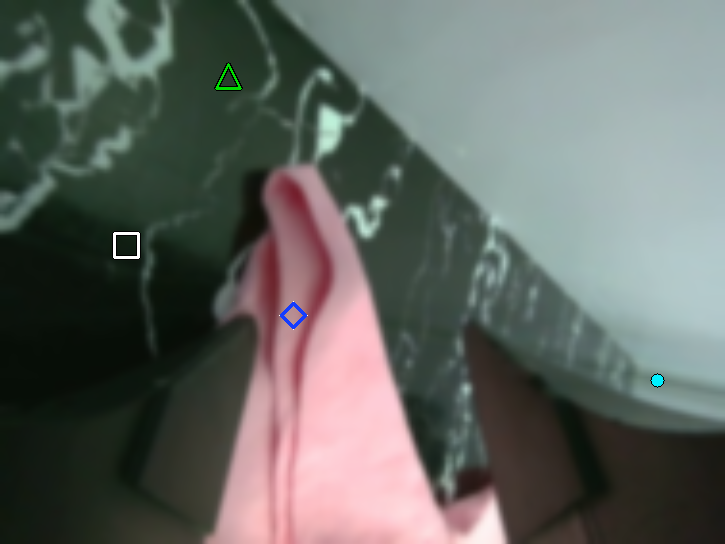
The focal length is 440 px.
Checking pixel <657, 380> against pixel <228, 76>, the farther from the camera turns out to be pixel <657, 380>.
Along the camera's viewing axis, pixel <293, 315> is one hundred fifty-nine millimetres out.
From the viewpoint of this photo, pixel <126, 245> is one hundred twenty-two millimetres away.
